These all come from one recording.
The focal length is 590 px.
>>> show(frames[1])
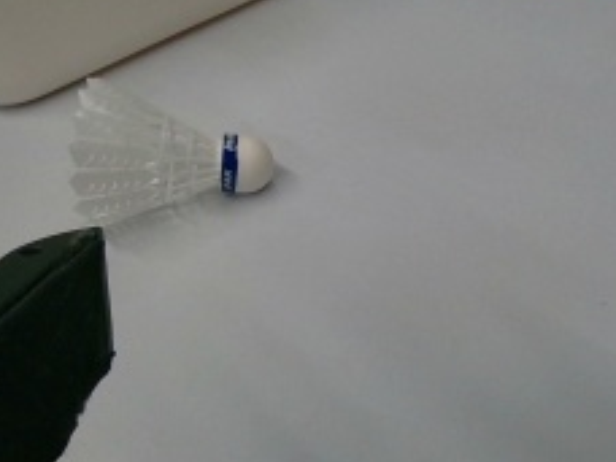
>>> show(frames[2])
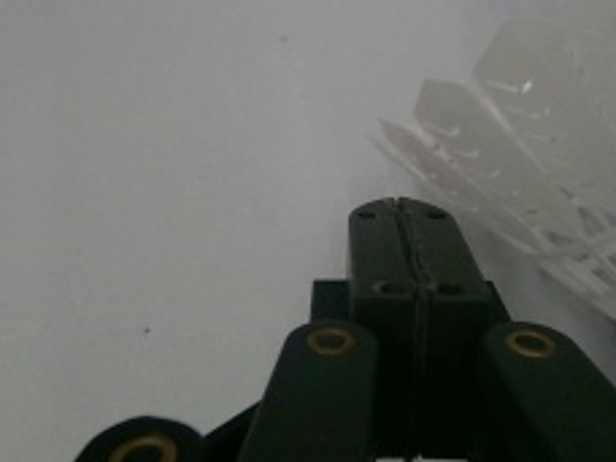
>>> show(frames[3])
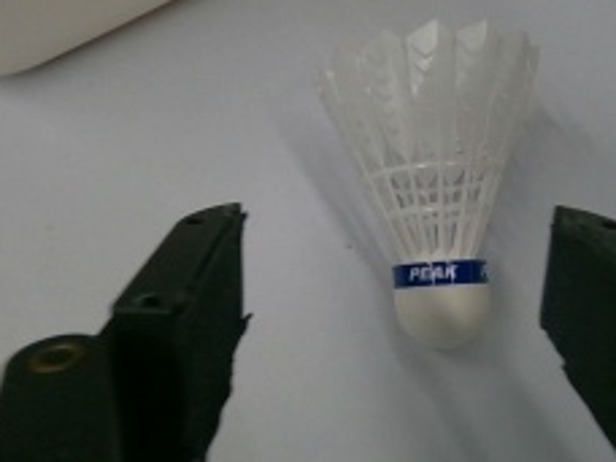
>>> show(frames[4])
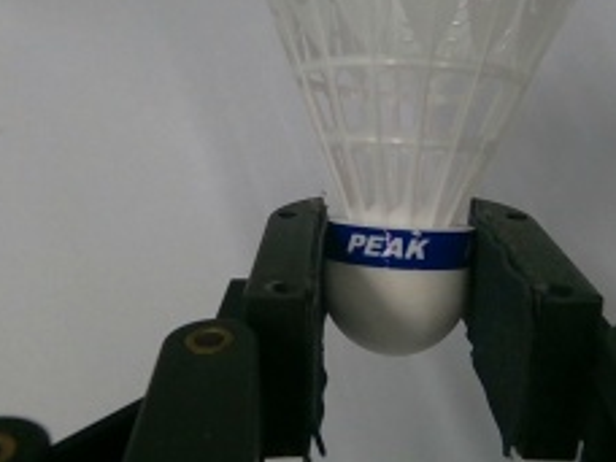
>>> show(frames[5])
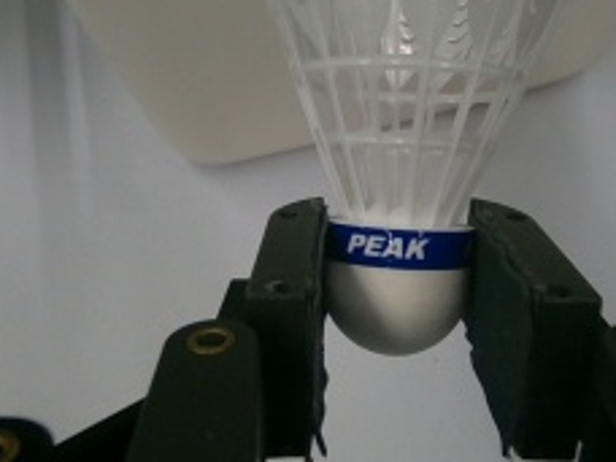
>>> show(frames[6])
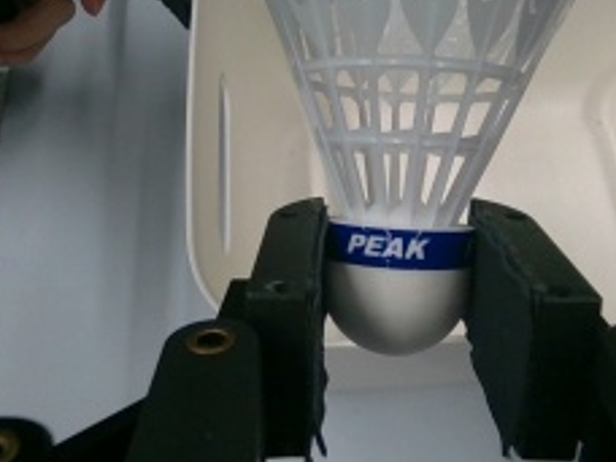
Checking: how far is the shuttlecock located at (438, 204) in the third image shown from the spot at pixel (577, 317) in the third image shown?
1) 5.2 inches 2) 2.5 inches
2)
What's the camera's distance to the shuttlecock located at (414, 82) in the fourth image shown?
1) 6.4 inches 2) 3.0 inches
2)
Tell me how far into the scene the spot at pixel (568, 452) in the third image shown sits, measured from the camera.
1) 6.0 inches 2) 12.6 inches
1)
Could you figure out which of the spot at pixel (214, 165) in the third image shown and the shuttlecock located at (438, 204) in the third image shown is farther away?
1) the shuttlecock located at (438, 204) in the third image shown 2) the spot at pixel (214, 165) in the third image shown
2)
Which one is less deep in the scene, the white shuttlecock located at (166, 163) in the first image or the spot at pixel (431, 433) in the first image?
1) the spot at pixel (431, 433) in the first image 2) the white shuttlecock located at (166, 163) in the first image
1)
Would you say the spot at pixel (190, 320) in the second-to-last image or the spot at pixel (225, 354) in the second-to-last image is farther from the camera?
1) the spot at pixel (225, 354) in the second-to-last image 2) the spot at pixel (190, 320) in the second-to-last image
2)
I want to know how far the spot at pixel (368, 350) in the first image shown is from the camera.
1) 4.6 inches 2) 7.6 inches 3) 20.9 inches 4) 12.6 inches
2)
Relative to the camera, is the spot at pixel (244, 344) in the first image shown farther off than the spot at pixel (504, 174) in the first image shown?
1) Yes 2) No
2)
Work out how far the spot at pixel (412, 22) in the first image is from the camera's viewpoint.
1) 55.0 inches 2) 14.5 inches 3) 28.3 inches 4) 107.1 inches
2)
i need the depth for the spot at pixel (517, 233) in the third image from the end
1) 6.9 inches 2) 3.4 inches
2)
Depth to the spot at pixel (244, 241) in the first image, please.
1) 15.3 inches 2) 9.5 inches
2)
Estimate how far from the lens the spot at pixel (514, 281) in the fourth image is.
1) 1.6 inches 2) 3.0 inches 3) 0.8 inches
2)
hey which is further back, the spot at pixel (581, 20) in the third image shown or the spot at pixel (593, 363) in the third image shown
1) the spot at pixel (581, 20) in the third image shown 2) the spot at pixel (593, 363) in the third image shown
1)
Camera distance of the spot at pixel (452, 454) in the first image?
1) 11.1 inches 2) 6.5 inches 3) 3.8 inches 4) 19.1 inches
2)
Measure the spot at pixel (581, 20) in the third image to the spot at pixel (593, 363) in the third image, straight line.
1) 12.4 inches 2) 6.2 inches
2)
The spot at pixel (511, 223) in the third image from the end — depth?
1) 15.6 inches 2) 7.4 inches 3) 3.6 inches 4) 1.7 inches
3)
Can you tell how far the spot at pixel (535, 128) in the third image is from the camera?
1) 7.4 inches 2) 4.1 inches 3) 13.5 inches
1)
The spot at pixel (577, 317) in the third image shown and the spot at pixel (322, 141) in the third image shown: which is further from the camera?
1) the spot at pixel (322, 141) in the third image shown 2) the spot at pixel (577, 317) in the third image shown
1)
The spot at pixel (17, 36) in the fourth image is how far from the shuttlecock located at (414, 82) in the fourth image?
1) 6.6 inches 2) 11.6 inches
1)
